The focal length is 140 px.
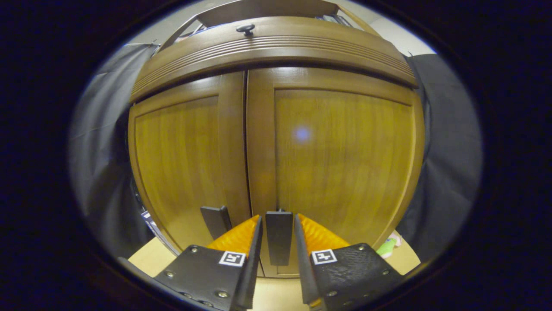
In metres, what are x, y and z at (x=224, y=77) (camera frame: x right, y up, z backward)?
(-0.063, 0.111, -0.131)

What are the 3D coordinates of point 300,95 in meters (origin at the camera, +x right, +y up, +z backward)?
(0.025, 0.076, -0.131)

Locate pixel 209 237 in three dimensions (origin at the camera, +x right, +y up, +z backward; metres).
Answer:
(-0.119, -0.158, -0.188)

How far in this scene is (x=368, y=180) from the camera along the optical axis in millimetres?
148

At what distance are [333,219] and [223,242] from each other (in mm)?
147

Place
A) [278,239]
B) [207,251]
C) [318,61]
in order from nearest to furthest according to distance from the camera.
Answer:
[207,251] → [318,61] → [278,239]

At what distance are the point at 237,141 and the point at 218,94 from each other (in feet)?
0.23

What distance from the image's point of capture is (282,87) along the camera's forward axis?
130 mm

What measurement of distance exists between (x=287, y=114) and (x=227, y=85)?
8.3cm

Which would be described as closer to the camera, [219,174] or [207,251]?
[207,251]

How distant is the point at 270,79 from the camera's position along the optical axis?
12.9cm

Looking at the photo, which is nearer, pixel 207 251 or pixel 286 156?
pixel 207 251

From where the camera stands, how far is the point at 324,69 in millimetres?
122

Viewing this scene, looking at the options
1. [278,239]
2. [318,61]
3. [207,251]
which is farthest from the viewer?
[278,239]

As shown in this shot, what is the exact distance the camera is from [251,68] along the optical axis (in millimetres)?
128

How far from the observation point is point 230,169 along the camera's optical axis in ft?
0.51

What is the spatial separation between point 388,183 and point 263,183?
176mm

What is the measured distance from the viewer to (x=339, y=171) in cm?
14.8

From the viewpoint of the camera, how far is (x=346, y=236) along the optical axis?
174 mm

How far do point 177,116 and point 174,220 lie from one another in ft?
0.70

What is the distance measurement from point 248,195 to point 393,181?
0.21m

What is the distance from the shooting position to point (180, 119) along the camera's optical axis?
14.4 cm
